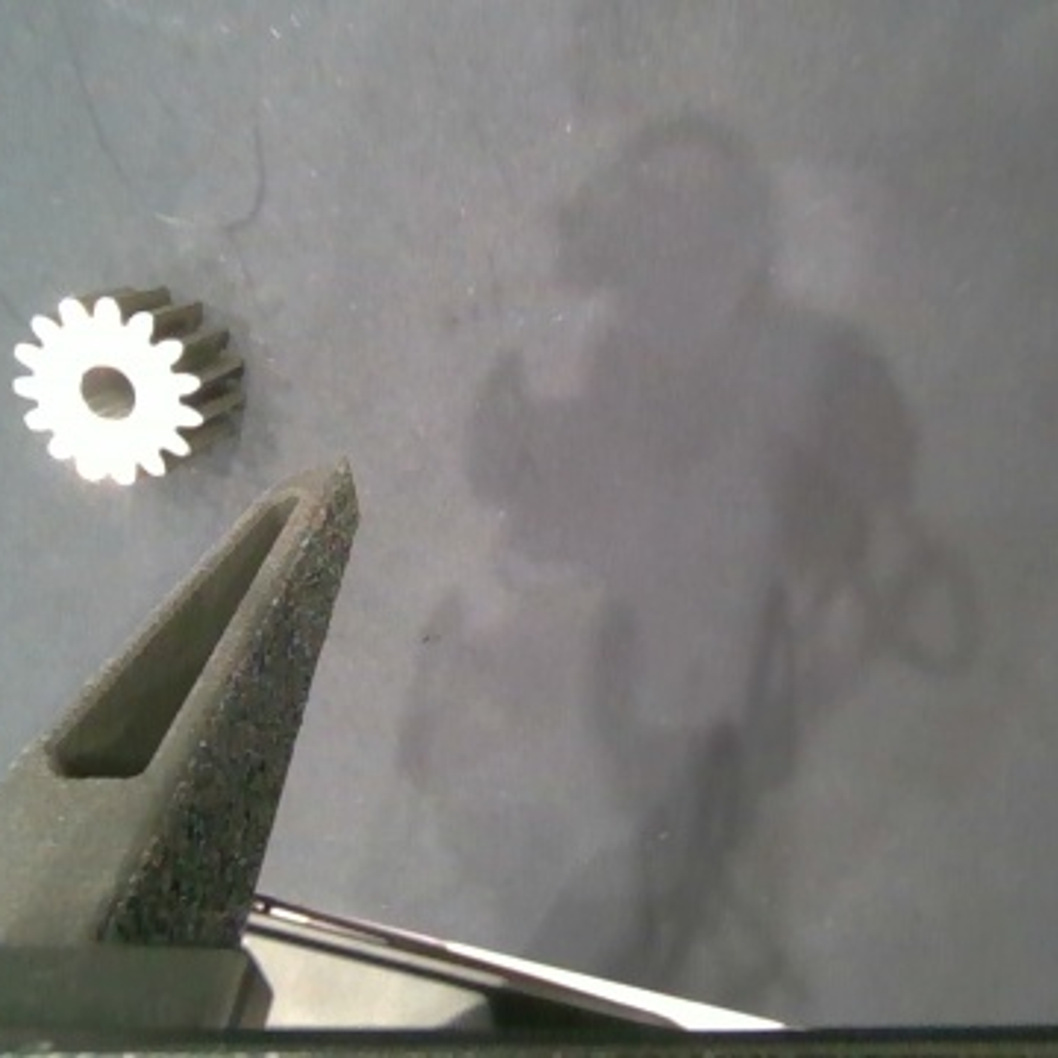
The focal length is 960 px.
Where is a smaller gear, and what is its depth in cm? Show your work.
Location: (130, 383)
Opposite edges: (72, 298), (178, 457)
Apparent span = √((178 - 72)² + (457 - 298)²) = 191 px
Real span ≈ 4.8 cm
Depth = focal length · real span / apparent span = 960 · 4.8 / 191 = 24.1 cm
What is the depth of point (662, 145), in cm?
25.7
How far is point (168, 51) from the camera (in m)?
0.25
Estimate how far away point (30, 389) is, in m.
0.25
